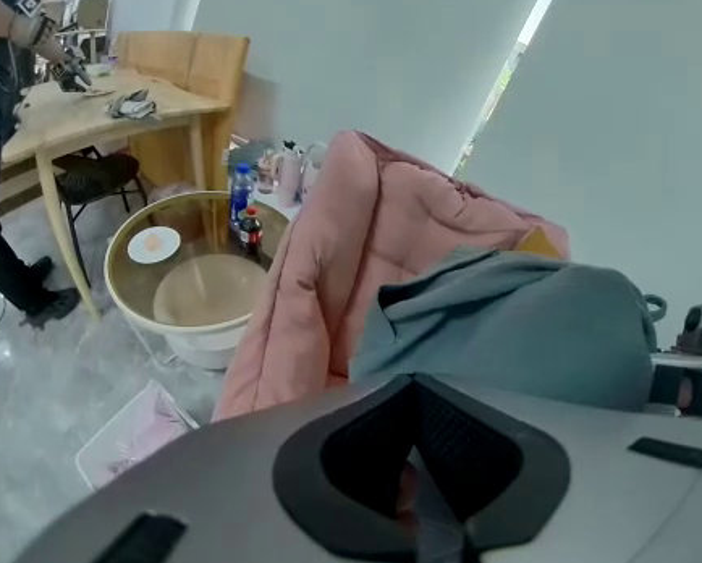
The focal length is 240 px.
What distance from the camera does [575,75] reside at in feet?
1.170

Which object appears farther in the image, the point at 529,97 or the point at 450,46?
the point at 450,46

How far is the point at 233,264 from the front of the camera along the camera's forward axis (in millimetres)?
985

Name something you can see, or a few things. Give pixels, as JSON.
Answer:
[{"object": "cloth", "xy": [442, 531]}]

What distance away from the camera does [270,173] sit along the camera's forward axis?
36.55 inches

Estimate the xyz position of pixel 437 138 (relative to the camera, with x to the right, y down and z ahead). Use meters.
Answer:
(0.289, -0.507, 0.734)

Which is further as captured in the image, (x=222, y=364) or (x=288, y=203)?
(x=288, y=203)

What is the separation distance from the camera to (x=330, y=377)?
22.07 inches

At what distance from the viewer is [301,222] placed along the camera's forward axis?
0.416 meters

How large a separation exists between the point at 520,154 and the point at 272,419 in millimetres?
842

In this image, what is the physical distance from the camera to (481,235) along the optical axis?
0.494 m

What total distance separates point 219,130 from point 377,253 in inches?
35.64

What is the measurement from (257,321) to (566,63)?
0.982m

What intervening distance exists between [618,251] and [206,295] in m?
1.503

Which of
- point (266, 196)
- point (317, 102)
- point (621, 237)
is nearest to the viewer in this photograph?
point (621, 237)

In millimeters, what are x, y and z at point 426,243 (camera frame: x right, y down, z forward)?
(165, -84, 517)

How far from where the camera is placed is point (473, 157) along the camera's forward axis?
652 mm

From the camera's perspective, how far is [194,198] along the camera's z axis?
33.32 inches
